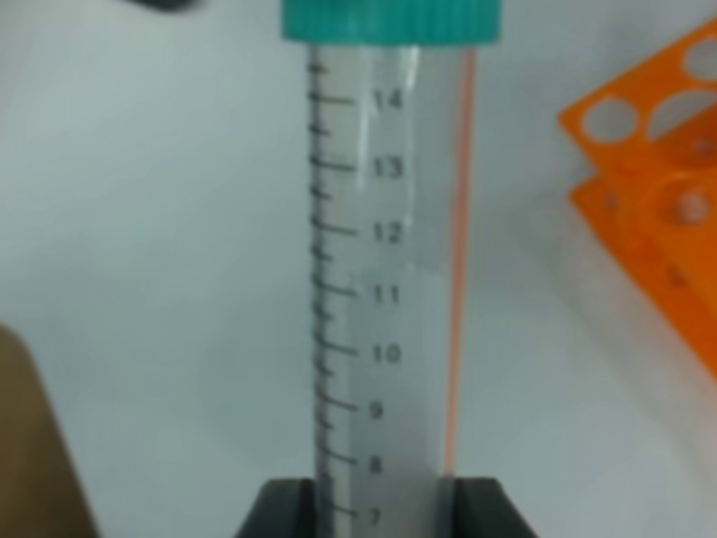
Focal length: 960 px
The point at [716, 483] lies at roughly 306mm from the camera.
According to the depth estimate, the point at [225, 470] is 351mm from the camera.
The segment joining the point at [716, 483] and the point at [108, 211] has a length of 262mm.
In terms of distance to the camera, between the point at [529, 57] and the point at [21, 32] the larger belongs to the point at [21, 32].
